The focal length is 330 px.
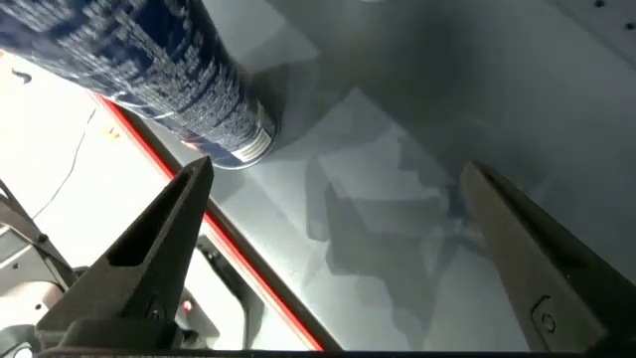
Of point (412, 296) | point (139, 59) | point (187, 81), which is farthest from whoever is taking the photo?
point (412, 296)

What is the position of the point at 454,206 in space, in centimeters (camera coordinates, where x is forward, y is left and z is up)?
(23.2, -9.8, -2.0)

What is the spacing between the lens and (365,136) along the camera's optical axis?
24.5 cm

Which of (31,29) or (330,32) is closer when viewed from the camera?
(31,29)

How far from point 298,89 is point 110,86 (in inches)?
6.71

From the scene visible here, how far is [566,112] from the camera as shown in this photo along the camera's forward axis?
23.8 centimetres

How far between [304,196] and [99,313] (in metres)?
0.179

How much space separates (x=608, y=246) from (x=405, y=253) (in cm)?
13.8

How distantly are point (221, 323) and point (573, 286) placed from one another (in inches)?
34.68

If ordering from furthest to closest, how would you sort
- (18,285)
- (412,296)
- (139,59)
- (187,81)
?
(18,285)
(412,296)
(187,81)
(139,59)

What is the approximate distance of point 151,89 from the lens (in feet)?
0.354

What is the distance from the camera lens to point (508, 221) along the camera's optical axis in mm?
93

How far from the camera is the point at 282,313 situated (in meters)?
0.221

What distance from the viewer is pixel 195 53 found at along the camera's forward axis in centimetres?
11.4

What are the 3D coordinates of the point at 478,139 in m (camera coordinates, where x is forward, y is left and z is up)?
(0.239, -0.119, 0.028)

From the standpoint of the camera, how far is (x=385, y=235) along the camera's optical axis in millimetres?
231

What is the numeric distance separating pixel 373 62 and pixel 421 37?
0.143ft

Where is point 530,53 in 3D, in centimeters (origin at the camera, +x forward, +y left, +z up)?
(24.8, -16.4, 9.6)

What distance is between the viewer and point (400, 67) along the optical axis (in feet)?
0.830

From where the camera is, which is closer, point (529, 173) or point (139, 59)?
point (139, 59)

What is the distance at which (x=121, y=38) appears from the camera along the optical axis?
84 mm

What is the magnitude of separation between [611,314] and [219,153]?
0.587ft

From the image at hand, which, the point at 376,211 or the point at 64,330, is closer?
the point at 64,330
